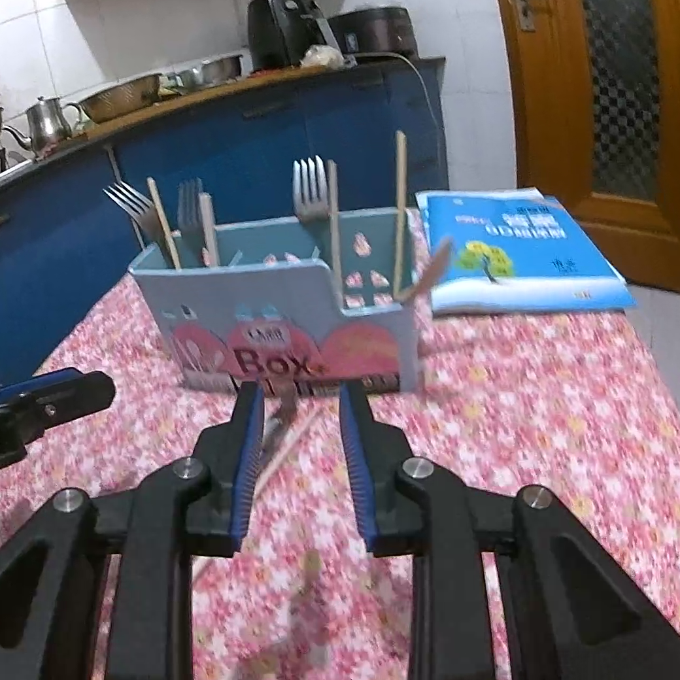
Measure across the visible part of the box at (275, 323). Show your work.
Actual size ≈ 11.6 cm
Endpoints: (265, 220), (281, 383)
Size in pixels = √((281 - 265)² + (383 - 220)²) = 164 px
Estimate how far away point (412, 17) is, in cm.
125.0
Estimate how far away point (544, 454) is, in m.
0.189
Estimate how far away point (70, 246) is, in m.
0.609
